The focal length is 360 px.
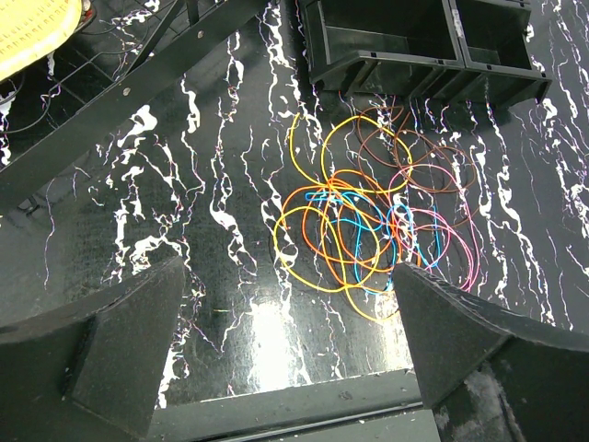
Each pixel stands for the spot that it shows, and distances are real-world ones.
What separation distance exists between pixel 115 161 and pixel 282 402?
11.61 inches

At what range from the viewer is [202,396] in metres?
0.331

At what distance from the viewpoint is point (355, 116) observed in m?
0.459

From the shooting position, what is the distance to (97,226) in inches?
13.53

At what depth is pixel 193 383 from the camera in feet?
1.087

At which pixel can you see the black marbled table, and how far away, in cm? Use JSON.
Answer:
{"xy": [230, 184], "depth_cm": 39.1}

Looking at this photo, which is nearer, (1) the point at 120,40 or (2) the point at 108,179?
(2) the point at 108,179

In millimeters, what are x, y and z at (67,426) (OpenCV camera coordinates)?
(-47, 42, 73)

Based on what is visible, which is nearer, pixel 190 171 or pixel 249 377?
pixel 249 377

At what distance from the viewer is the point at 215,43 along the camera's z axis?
1.263 feet

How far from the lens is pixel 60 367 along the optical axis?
67mm

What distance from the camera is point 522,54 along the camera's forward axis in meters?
0.527

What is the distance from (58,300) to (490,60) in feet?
2.151

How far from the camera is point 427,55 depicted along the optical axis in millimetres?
480

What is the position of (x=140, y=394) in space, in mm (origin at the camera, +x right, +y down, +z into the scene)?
(-46, 50, 104)

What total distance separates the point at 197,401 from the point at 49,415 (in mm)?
294

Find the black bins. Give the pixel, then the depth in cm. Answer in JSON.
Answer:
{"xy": [368, 72], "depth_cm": 41.7}

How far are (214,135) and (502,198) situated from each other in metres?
0.393

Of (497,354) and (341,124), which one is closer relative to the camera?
(497,354)
